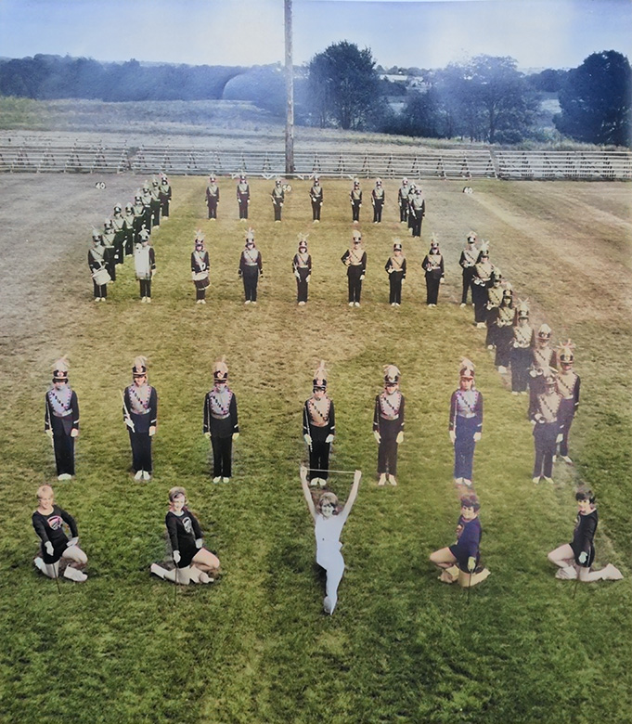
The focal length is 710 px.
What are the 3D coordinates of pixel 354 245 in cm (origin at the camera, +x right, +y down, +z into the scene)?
(87, -260, 1579)

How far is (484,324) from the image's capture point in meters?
15.1

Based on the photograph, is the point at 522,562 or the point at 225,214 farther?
the point at 225,214

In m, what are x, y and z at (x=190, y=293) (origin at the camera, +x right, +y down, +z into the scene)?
(-2.99, -1.63, 16.83)

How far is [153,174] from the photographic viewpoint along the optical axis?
36.2 m

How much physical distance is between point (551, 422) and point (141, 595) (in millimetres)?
5293

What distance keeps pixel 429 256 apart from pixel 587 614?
33.7 ft

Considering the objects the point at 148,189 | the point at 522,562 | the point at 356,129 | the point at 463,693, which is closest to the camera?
the point at 463,693

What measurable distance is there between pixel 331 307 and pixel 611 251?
33.5ft

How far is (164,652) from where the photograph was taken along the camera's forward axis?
20.9ft

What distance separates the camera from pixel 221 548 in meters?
7.85

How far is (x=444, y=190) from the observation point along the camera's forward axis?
3247cm

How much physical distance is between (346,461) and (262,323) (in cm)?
598

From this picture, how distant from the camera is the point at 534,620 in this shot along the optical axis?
6.76m

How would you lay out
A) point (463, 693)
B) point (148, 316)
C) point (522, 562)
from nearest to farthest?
point (463, 693)
point (522, 562)
point (148, 316)

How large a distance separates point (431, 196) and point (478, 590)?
84.9 feet

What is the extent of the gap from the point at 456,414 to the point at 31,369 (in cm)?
786

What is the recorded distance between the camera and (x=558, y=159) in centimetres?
3438

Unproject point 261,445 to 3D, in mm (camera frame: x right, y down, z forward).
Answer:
(-791, 1199, 10195)

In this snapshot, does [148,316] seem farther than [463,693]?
Yes

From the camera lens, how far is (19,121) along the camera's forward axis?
3312 cm

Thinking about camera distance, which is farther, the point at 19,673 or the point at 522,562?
the point at 522,562

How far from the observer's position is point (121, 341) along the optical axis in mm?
13961
